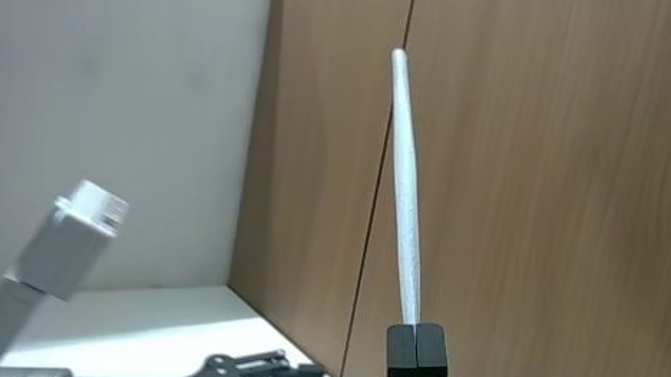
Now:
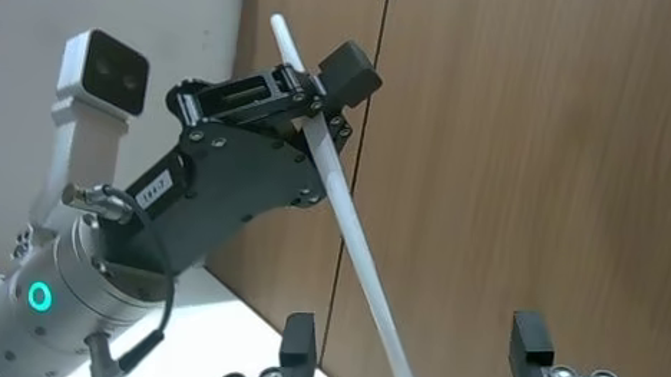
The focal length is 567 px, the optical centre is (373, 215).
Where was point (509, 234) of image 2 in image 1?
[523, 257]
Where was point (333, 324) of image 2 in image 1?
[352, 342]
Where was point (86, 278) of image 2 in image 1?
moved
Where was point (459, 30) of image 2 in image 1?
[475, 65]
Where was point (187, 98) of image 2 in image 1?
moved
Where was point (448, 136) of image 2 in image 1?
[464, 164]
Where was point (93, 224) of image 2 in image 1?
moved
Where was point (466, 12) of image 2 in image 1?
[481, 48]
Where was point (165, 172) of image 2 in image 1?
moved
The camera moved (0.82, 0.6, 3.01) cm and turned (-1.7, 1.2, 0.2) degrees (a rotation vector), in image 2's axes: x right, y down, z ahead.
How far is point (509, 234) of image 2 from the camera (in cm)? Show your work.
In image 1: (523, 257)
Lens distortion: small
With the camera's turn undone = (523, 257) rotated by (1.7, -1.2, -0.2) degrees = (510, 239)
Disparity in y = 239 − 234 = 5 px, too small to triangulate
Depth by eye ≈ 46.6 cm
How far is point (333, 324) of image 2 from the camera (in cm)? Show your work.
In image 1: (352, 342)
Lens distortion: small
With the camera's turn undone = (352, 342) rotated by (1.7, -1.2, -0.2) degrees = (341, 325)
Disparity in x = 341 − 333 = 8 px, too small to triangulate
Depth by eye ≈ 69.0 cm
